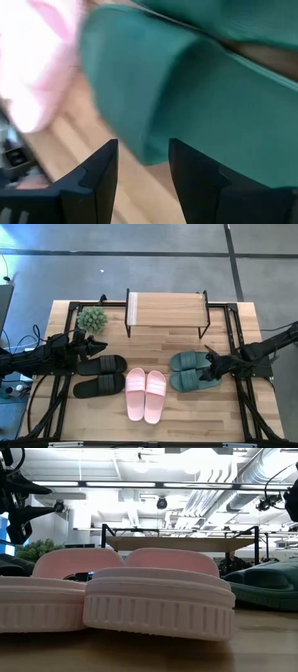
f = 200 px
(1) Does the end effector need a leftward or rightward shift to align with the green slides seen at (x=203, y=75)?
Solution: right
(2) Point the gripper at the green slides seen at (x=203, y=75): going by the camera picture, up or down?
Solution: up
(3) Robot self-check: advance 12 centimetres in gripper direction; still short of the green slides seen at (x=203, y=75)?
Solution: no
